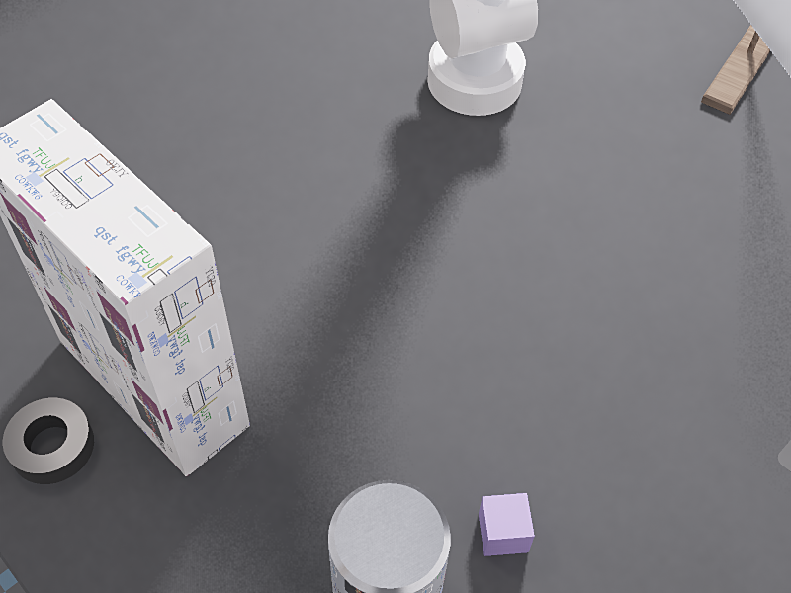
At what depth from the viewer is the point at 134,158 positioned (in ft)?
3.02

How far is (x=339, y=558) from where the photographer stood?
0.60 m

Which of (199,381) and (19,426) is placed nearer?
(199,381)

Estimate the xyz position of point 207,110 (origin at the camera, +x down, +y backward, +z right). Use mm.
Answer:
(-176, -957, -177)

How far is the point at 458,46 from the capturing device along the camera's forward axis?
0.89 meters

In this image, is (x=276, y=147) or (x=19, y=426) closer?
(x=19, y=426)

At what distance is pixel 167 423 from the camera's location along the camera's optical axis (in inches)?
26.62

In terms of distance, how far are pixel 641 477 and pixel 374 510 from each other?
23.7cm

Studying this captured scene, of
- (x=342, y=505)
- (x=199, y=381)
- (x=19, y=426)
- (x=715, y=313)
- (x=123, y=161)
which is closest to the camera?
(x=342, y=505)

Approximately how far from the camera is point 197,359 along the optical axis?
0.65 meters

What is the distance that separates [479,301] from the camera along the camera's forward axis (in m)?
0.84

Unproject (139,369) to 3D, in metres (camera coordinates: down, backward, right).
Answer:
(0.045, -0.634, -0.159)

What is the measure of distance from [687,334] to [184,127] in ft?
1.60

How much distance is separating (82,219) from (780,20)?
0.39m

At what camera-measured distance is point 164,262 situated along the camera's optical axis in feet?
1.89

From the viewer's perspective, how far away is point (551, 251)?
0.87 m

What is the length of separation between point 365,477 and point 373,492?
0.12 m
